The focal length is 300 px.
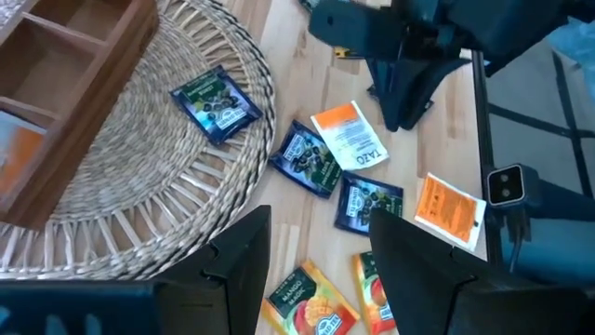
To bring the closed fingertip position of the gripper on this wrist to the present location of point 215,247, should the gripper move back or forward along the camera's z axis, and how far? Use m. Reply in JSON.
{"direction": "back", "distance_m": 0.038}

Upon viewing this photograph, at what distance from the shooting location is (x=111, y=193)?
26.6 cm

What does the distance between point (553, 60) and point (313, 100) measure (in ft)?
6.92

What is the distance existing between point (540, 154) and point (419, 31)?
64.45 inches

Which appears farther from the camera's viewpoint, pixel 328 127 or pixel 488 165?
pixel 488 165

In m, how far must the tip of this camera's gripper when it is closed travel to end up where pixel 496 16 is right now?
0.18

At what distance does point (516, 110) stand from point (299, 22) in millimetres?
1574

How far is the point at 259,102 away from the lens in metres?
0.34

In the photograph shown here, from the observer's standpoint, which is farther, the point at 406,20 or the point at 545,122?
the point at 545,122

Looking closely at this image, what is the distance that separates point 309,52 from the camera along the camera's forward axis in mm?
382

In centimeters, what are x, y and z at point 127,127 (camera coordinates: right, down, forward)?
(-16.6, -4.0, 28.9)

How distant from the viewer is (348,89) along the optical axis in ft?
1.24

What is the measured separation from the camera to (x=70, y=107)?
23.3 cm

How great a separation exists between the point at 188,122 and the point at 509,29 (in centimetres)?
27.6

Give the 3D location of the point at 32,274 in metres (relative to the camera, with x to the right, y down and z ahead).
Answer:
(-0.208, 0.081, 0.231)

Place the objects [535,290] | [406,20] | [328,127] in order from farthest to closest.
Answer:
1. [328,127]
2. [406,20]
3. [535,290]

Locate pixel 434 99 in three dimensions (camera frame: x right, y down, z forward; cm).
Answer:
(18.5, -9.7, 41.1)

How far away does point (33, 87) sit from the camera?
0.882 feet

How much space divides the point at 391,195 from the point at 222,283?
306 millimetres

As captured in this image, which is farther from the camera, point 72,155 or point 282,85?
point 282,85

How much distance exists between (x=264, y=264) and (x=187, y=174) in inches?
8.71

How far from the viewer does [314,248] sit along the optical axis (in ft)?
0.98

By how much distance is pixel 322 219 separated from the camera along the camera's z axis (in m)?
0.31

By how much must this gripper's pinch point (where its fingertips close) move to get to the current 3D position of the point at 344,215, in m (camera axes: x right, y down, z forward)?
(0.037, 0.029, 0.206)

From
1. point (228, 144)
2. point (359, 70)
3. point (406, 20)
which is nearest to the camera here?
point (406, 20)

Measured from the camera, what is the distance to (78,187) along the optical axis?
0.26m

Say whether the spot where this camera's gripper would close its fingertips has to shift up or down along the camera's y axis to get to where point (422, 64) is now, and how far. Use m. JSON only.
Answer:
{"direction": "up", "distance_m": 0.105}
